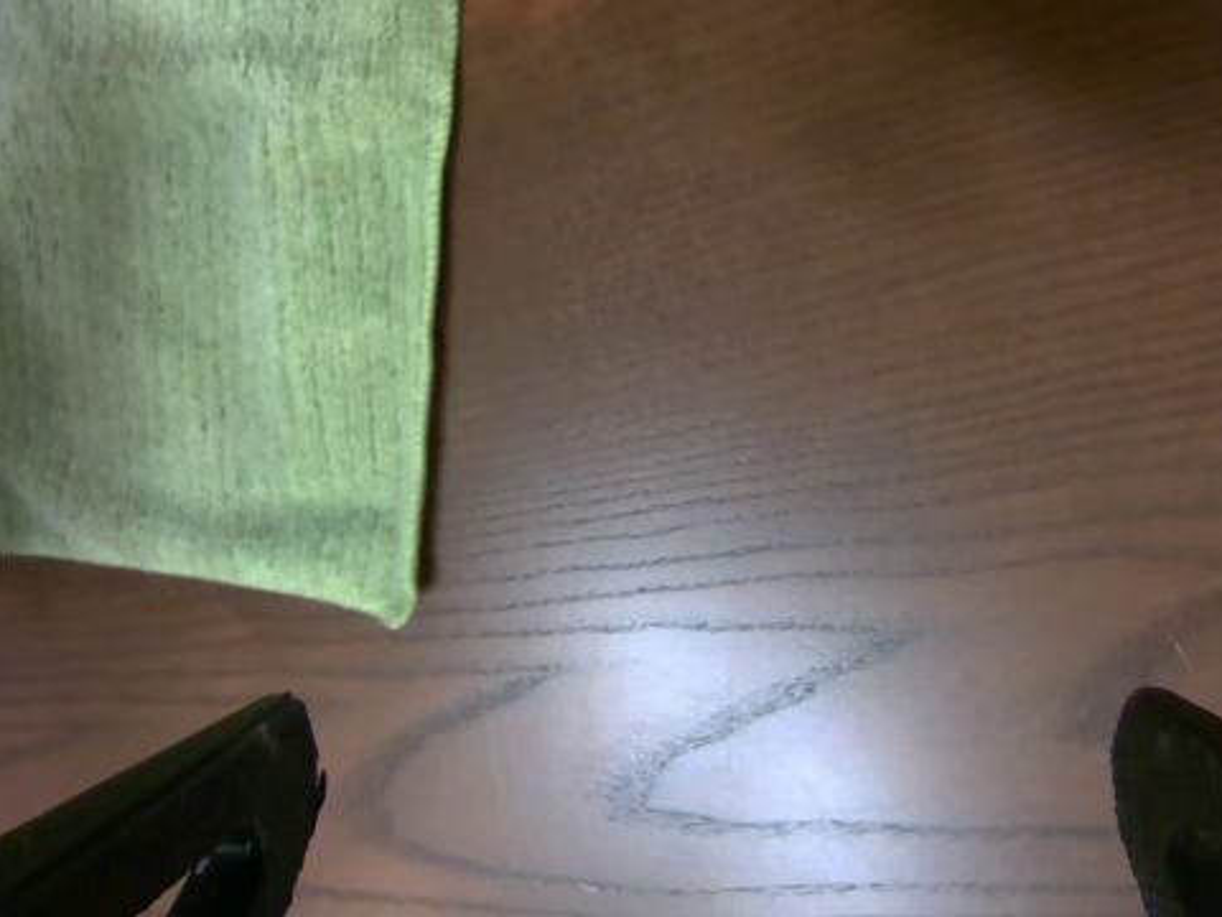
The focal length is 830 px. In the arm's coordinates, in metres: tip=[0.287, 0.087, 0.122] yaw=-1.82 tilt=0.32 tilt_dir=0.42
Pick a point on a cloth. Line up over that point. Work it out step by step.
Cloth: pixel (169, 154)
Going straight down, the gripper lands at: (806, 498)
Offset right in the picture ≈ -0.190 m
Offset up in the picture ≈ 0.095 m
Picture right, in the arm's axes = (cos(yaw), sin(yaw)) = (cos(-1.82), sin(-1.82)) = (-0.247, -0.969)
Picture up, in the arm's axes = (-sin(yaw), cos(yaw)) = (0.969, -0.247)
Move = offset right * picture right + offset up * picture up = -0.190 * (-0.247, -0.969) + 0.095 * (0.969, -0.247) = (0.139, 0.161) m
Target = tip + move = (0.287, 0.087) + (0.139, 0.161) = (0.426, 0.248) m
Distance to move = sqrt(0.139^2 + 0.161^2) = 0.213 m
Already lined up (within 0.02 m)? 0.213 >= 0.02, so no
